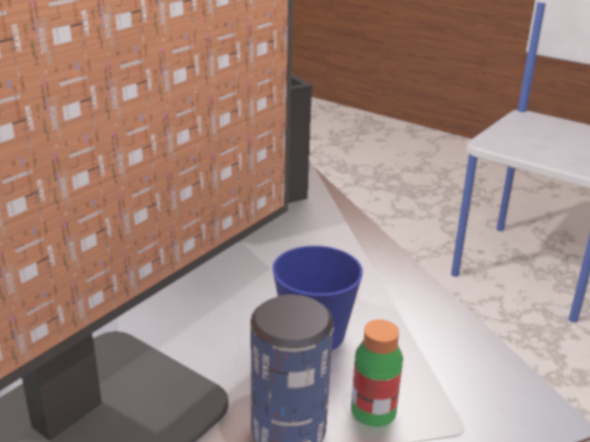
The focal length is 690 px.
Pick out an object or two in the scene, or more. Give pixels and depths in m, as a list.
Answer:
- can (290, 373): 0.534 m
- monitor (20, 157): 0.454 m
- bottle (376, 375): 0.586 m
- cup (321, 277): 0.733 m

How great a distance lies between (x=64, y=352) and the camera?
0.558 metres

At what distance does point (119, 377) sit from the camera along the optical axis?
64.4 centimetres

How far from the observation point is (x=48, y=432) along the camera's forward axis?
571 millimetres

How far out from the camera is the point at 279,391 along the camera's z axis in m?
0.545

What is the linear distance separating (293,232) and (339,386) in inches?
11.36

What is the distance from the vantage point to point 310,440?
576 millimetres

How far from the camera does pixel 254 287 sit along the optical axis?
79.4 cm

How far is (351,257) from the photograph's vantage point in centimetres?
70.5

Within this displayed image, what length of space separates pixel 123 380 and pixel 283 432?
0.169 metres

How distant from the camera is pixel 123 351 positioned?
676 mm

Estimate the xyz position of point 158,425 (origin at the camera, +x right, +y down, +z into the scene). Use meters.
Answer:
(-0.117, 0.174, 0.595)

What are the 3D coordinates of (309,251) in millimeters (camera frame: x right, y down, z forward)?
(15, 32, 723)
